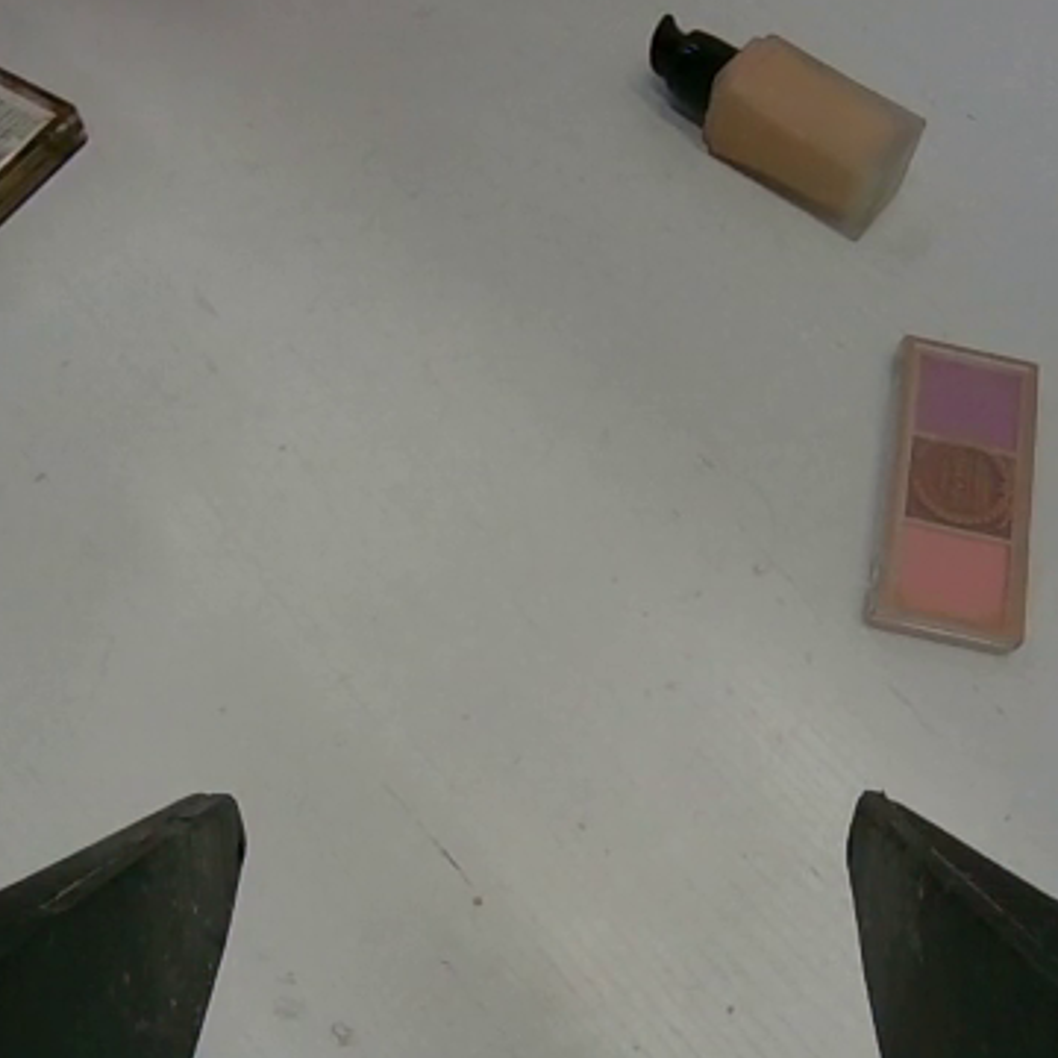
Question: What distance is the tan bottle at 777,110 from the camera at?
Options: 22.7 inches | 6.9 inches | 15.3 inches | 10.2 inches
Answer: 15.3 inches

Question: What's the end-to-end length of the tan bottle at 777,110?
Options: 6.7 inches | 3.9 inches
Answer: 3.9 inches

